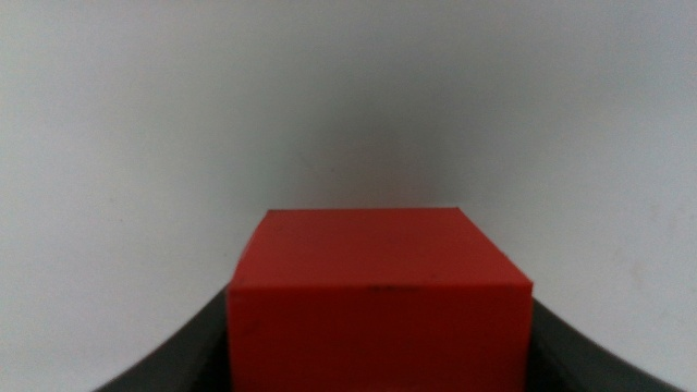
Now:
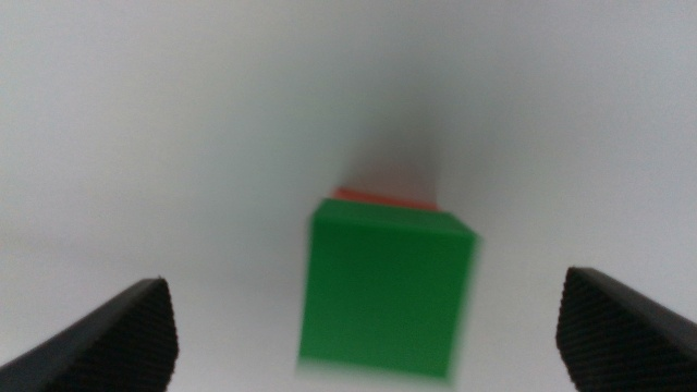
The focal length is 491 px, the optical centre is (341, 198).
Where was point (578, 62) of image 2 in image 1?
out of view
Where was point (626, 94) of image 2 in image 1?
out of view
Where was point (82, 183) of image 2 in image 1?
out of view
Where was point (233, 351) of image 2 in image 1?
out of view
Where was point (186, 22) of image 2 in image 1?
out of view
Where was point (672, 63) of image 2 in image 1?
out of view
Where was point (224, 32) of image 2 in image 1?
out of view
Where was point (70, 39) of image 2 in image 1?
out of view
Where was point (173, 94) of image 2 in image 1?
out of view
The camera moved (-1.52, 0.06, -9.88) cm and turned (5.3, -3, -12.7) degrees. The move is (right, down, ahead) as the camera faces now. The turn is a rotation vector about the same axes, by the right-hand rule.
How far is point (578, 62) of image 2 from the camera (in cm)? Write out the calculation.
In image 1: out of view, so can't triangulate
Depth ≈ 22.6 cm
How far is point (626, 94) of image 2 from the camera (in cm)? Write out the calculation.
In image 1: out of view, so can't triangulate
Depth ≈ 22.8 cm
